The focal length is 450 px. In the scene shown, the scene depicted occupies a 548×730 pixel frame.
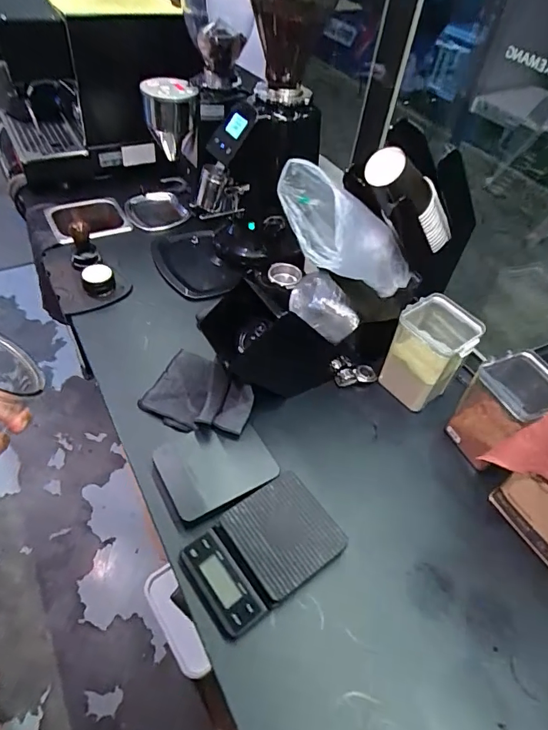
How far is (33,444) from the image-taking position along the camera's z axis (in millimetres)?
1654

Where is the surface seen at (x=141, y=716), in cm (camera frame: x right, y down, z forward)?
(-35.0, 92.9, 119.4)

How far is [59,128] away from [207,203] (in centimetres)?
57.2

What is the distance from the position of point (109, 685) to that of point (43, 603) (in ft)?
1.016

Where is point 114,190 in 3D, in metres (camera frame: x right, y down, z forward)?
(-0.403, -0.440, 1.142)

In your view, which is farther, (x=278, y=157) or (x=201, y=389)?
(x=278, y=157)

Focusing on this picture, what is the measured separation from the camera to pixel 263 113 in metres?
0.808

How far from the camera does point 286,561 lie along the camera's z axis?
0.585 metres

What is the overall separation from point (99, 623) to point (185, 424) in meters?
0.970

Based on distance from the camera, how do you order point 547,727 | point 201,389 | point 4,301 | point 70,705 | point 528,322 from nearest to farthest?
point 547,727 < point 201,389 < point 528,322 < point 70,705 < point 4,301

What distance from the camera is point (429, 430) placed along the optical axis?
77.5 cm

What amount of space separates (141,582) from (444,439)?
43.26 inches

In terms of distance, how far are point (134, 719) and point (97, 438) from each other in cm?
88.2

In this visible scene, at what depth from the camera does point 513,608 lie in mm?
601

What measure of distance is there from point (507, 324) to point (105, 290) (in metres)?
0.780

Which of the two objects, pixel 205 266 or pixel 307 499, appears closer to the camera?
pixel 307 499

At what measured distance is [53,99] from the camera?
4.146ft

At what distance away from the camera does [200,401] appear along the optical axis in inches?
29.62

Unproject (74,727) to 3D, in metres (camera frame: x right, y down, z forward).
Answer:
(-0.515, 0.937, 1.167)

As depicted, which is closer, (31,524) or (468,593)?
(468,593)

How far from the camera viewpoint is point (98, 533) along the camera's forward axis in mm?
1485

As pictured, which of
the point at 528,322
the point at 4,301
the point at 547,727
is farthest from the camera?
the point at 4,301

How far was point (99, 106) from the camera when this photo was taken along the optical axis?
1.084 m
